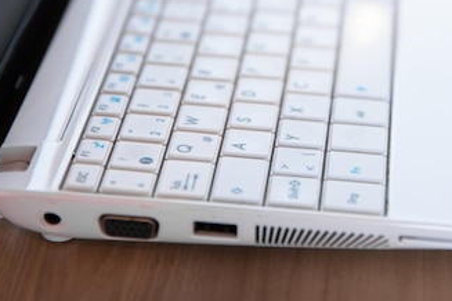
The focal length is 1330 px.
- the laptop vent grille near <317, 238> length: 0.042 metres
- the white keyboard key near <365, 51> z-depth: 0.490 metres
